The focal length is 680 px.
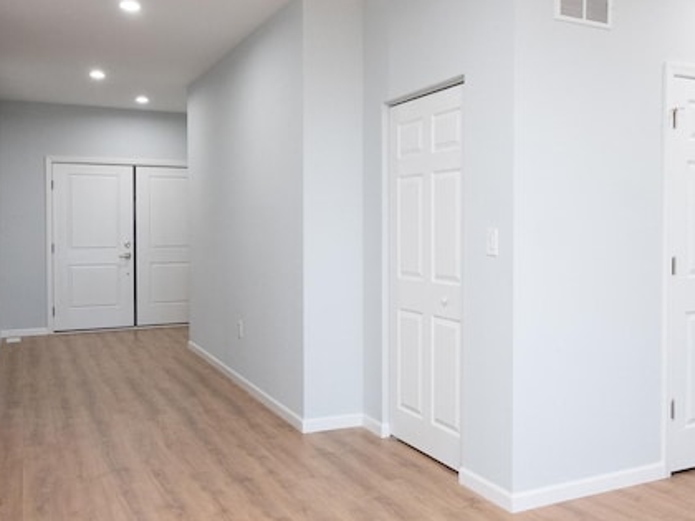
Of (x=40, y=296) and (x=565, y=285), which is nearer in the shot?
(x=565, y=285)

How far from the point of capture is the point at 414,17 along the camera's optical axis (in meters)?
3.81

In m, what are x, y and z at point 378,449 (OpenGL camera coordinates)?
(0.18, -1.11, -4.05)

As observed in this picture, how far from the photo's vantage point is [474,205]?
3324 millimetres

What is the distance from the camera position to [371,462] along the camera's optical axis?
3820mm

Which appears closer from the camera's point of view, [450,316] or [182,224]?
[450,316]

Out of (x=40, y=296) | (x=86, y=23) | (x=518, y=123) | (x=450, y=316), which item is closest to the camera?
(x=518, y=123)

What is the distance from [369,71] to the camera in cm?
434

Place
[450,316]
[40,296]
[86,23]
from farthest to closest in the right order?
[40,296] → [86,23] → [450,316]

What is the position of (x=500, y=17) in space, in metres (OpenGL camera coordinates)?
(0.71, 1.13, -3.09)

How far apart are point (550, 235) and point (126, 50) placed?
4334 millimetres

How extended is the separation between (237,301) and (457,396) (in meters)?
2.75

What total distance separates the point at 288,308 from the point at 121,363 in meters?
2.86

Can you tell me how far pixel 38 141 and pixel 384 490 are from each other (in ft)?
22.8

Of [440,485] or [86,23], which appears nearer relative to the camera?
[440,485]

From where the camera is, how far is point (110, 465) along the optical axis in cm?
388

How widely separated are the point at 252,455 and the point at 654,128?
9.28 ft

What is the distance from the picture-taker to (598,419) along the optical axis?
324cm

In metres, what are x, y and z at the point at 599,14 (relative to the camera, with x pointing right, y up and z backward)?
(1.21, 1.18, -3.17)

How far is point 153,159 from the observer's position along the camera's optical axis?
904 centimetres

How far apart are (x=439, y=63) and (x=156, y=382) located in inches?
149

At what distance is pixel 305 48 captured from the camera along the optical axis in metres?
4.35

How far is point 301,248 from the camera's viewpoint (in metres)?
4.40
